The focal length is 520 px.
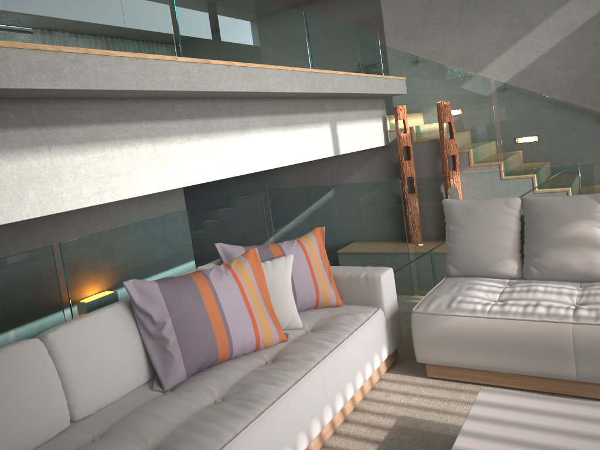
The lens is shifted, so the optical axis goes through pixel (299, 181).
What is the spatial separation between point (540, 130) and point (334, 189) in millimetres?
2564

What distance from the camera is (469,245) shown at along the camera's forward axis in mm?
3241

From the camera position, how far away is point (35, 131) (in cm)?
254

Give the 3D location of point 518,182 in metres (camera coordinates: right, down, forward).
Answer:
(1.58, 0.01, 3.74)

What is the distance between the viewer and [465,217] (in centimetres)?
329

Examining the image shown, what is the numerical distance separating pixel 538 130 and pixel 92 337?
495 cm

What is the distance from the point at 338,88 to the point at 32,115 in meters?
2.75

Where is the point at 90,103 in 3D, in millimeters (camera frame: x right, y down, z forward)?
(-1138, -424, 2813)

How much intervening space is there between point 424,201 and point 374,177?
2427mm

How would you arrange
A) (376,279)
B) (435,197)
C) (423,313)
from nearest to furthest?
1. (423,313)
2. (376,279)
3. (435,197)

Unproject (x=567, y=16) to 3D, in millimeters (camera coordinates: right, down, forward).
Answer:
(3319, -2046, 6426)

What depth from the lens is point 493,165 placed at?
18.9ft

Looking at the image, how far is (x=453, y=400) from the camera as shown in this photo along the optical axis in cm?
260

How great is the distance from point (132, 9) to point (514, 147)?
4.35m

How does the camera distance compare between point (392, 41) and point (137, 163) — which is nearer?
point (137, 163)

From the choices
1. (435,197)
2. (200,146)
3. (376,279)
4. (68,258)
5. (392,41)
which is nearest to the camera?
(376,279)

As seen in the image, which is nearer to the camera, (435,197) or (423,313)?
(423,313)

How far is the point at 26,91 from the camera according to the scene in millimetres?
2274

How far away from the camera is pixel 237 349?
2438mm

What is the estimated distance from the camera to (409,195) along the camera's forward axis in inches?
165

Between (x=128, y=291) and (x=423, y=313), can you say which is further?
(x=423, y=313)

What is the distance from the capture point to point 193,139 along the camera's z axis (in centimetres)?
347

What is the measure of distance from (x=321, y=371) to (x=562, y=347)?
1.14 metres
